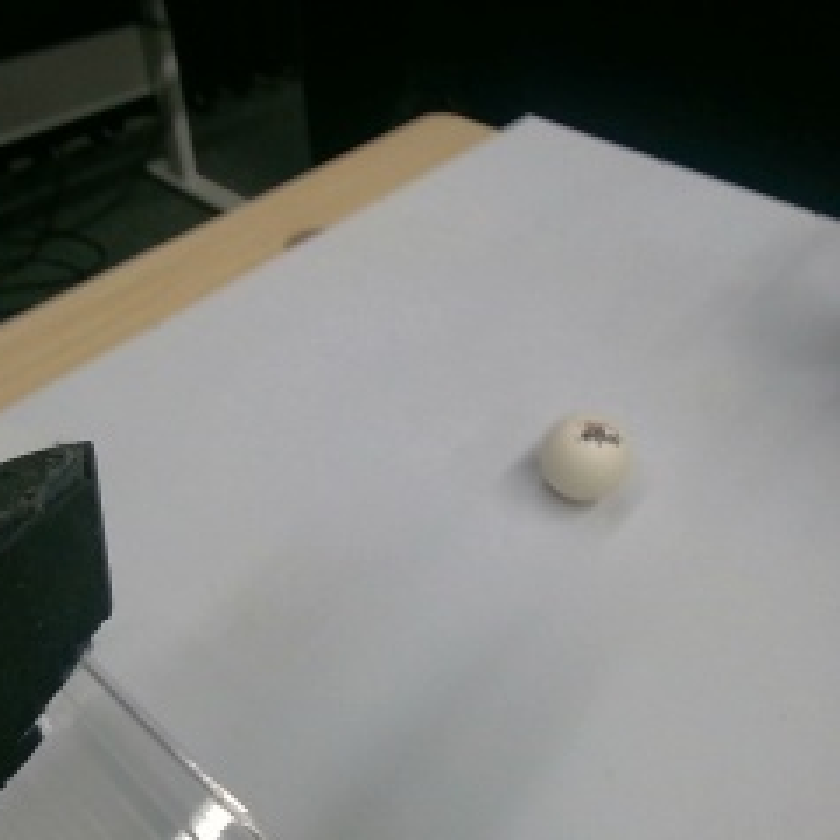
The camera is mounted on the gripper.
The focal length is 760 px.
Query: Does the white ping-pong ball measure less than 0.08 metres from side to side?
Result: Yes.
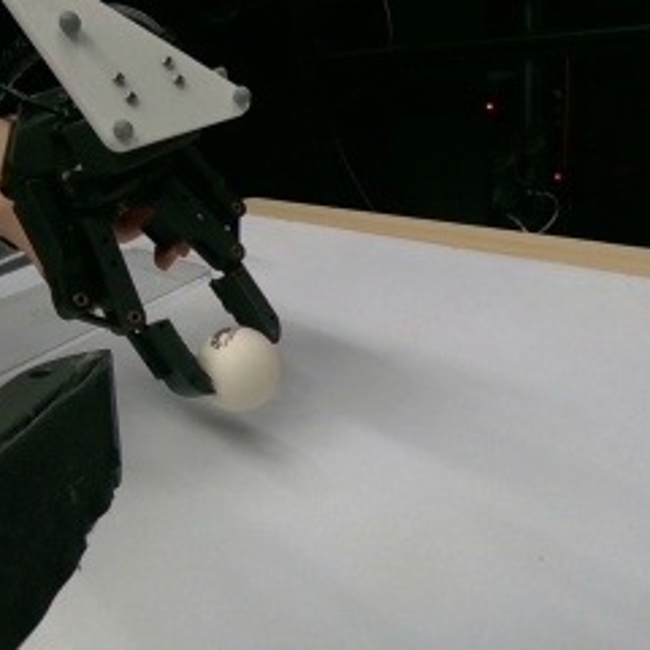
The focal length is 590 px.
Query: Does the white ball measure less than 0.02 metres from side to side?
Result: No.
